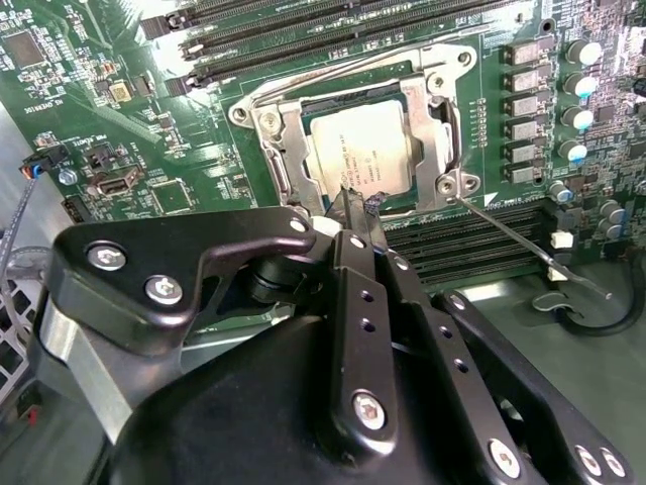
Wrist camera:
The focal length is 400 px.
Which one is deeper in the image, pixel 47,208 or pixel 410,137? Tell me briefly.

Pixel 47,208 is the farther one.

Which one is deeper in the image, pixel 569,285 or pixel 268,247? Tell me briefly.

Pixel 569,285 is the farther one.

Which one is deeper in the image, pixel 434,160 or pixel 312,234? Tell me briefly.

Pixel 434,160 is the farther one.

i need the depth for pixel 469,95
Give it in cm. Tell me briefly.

Roughly 17 centimetres from the viewpoint.

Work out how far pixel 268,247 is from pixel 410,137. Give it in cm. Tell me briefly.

approx 10 centimetres

